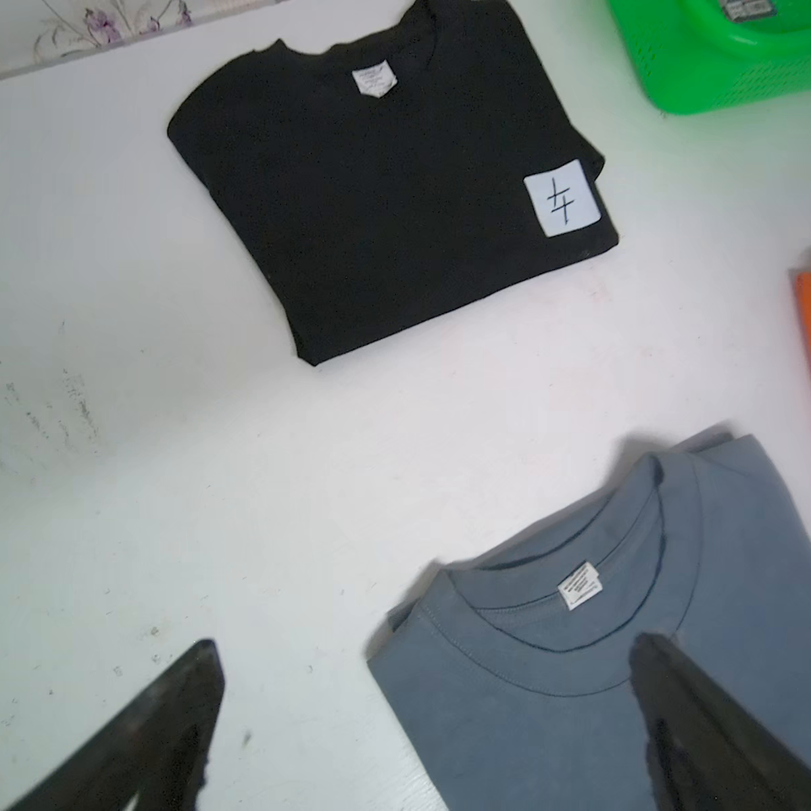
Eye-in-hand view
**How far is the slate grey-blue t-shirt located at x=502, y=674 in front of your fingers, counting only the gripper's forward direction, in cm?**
~11.9 cm

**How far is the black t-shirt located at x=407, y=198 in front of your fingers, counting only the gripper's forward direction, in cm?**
~30.8 cm

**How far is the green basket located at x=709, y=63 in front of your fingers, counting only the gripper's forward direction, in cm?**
~32.6 cm

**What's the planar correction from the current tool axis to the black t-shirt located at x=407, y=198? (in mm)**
left 19 mm / up 60 mm

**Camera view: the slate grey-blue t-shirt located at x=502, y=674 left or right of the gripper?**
right

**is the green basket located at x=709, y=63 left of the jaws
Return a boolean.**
false

